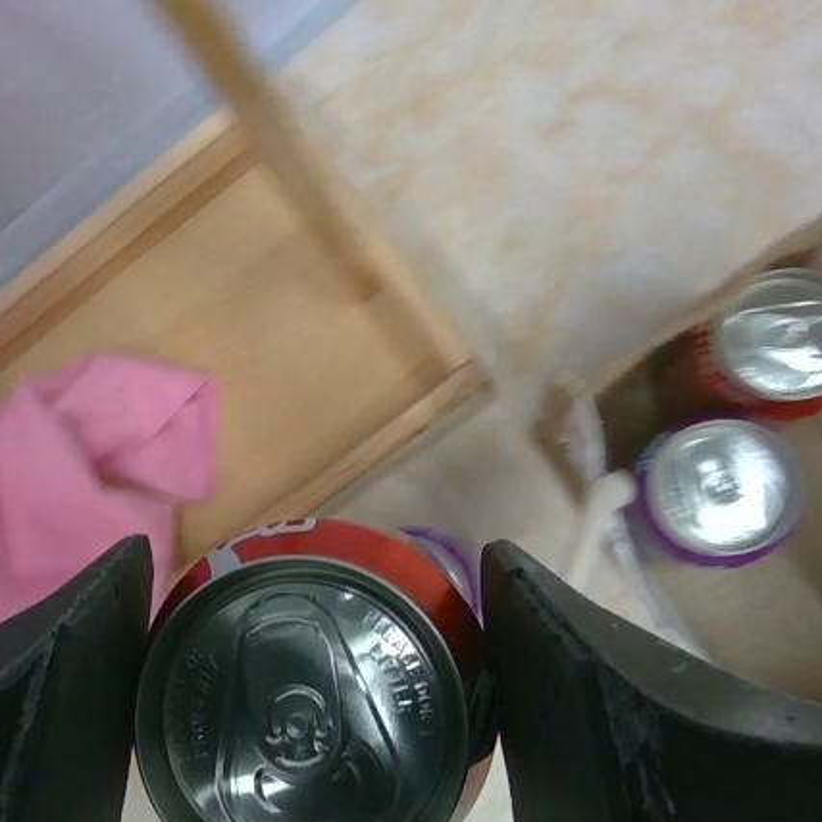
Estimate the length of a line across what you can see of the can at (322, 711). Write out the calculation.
Real size ≈ 5.8 cm
Edge pixels: (137, 711), (493, 711)
Apparent size = 493 − 137 = 356 px
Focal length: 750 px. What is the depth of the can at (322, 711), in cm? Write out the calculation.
Depth = focal length × real size ÷ apparent size = 750 × 5.8 ÷ 356 = 12.2 cm
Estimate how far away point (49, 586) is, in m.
0.442
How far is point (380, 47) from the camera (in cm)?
48.9
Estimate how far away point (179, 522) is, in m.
0.479
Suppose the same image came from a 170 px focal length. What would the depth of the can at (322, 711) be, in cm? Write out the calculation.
Depth = focal length × real size ÷ apparent size = 170 × 5.8 ÷ 356 = 2.8 cm
